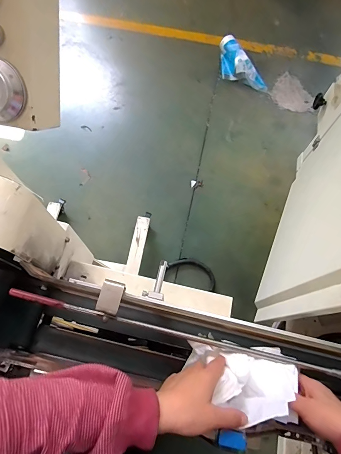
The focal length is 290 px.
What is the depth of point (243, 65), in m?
1.516
